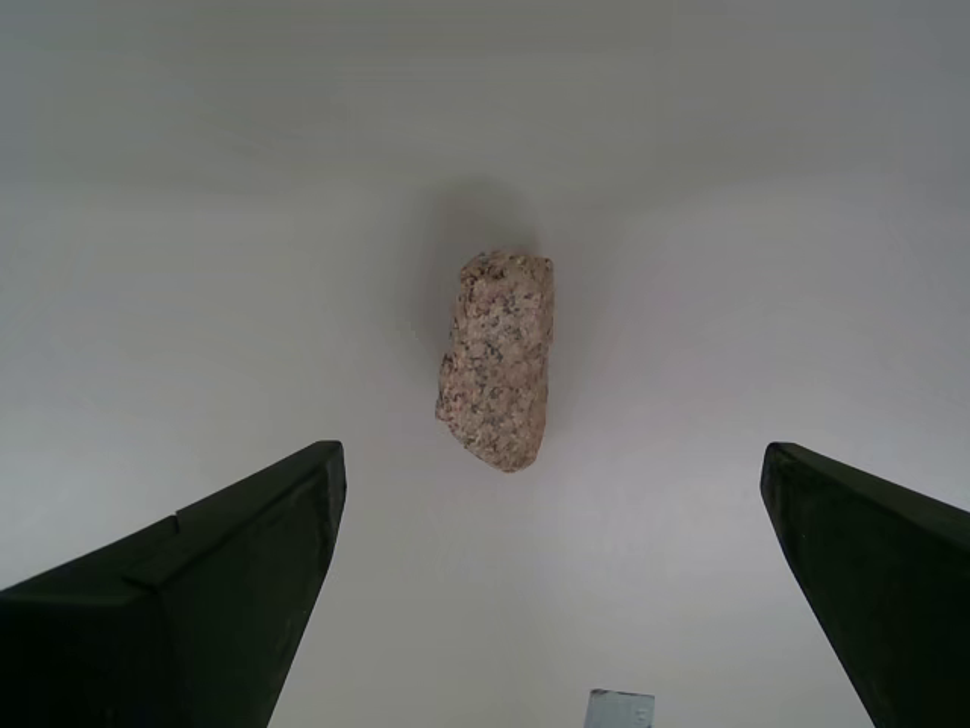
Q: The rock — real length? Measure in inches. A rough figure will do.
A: Approximately 2 inches
